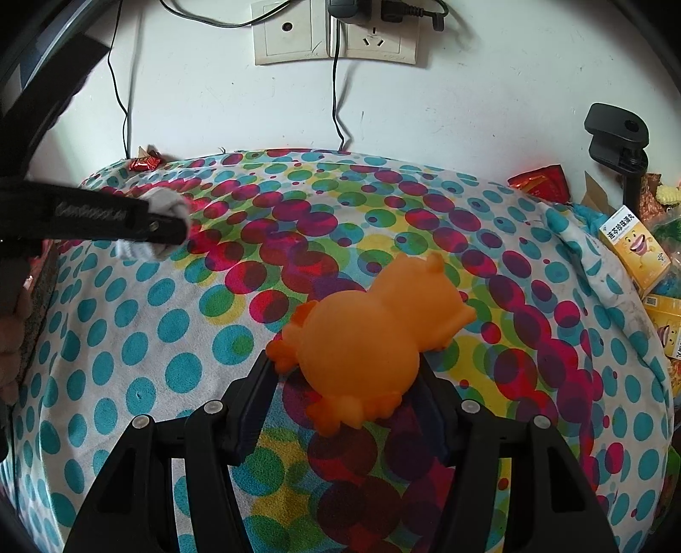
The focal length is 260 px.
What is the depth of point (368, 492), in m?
0.087
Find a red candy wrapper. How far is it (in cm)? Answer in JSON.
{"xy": [547, 183], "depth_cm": 21.7}
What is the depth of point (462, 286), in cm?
15.6
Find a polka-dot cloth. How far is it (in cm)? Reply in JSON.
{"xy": [289, 227], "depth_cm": 19.2}
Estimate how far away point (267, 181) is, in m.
0.239
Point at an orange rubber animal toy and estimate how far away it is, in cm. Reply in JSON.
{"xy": [356, 344], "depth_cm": 8.6}
